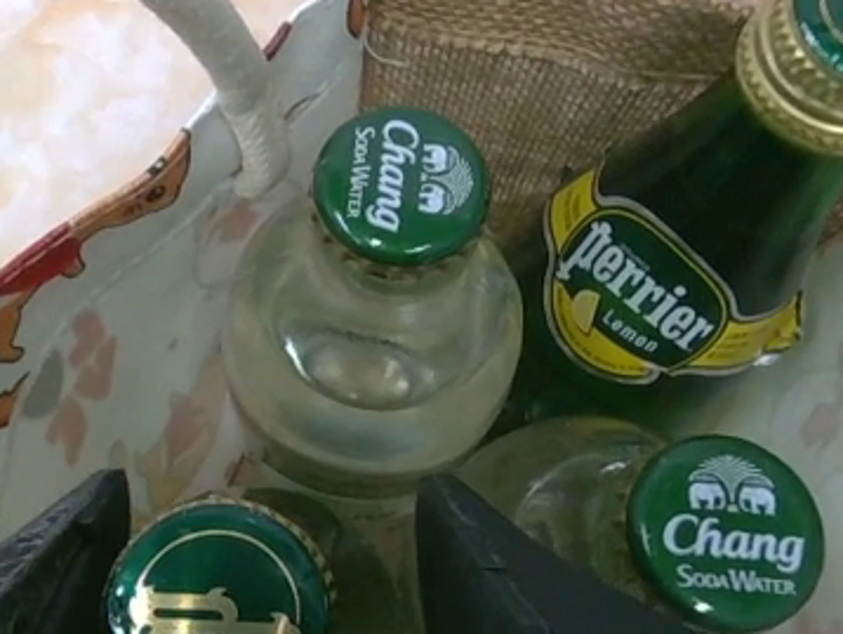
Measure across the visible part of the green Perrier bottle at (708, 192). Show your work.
Real span ≈ 4.2 cm
Edges: (651, 130), (797, 289)
Span in the image = √((797 − 651)² + (289 − 130)²) = 216 px
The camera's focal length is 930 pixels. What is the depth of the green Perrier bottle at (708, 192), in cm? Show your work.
Depth = focal length × real span ÷ span in the image = 930 × 4.2 ÷ 216 = 18.1 cm
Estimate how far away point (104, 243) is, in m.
0.169
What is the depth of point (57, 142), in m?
0.331
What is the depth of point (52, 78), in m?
0.339
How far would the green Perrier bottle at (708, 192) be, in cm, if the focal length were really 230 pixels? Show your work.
Depth = focal length × real span ÷ span in the image = 230 × 4.2 ÷ 216 = 4.5 cm
